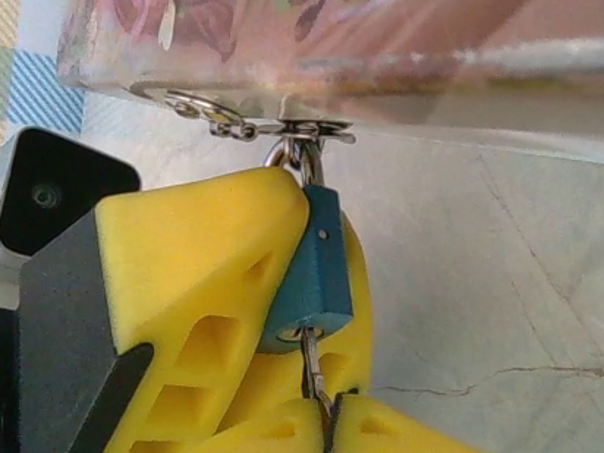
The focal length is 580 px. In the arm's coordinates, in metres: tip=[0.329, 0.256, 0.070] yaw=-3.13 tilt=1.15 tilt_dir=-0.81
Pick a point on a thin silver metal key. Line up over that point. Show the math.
Thin silver metal key: at (314, 377)
Where the gripper would land: (548, 410)
Gap right in the image ~ -0.004 m
Gap up in the image ~ 0.008 m
Image right, in the arm's axes = (cos(yaw), sin(yaw)) = (cos(-3.13), sin(-3.13)) = (-1.000, -0.012)
Image up, in the arm's axes = (-sin(yaw), cos(yaw)) = (0.012, -1.000)
Move = gap right * image right + gap up * image up = -0.004 * (-1.000, -0.012) + 0.008 * (0.012, -1.000) = (0.004, -0.008) m
Goal = tip + move = (0.329, 0.256) + (0.004, -0.008) = (0.333, 0.248) m
Length of the move = sqrt(0.004**2 + (-0.008)**2) = 0.009 m
Lined up before the move (within 0.02 m)? 0.009 < 0.02, so yes
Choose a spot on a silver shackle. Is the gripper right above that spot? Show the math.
Silver shackle: at (314, 163)
Where the gripper would land: (548, 410)
Gap right in the image ~ -0.003 m
Gap up in the image ~ 0.047 m
Image right, in the arm's axes = (cos(yaw), sin(yaw)) = (cos(-3.13), sin(-3.13)) = (-1.000, -0.012)
Image up, in the arm's axes = (-sin(yaw), cos(yaw)) = (0.012, -1.000)
Move = gap right * image right + gap up * image up = -0.003 * (-1.000, -0.012) + 0.047 * (0.012, -1.000) = (0.004, -0.047) m
Goal = tip + move = (0.329, 0.256) + (0.004, -0.047) = (0.333, 0.209) m
Length of the move = sqrt(0.004**2 + (-0.047)**2) = 0.047 m
Lined up (within 0.02 m)? 0.047 >= 0.02, so no
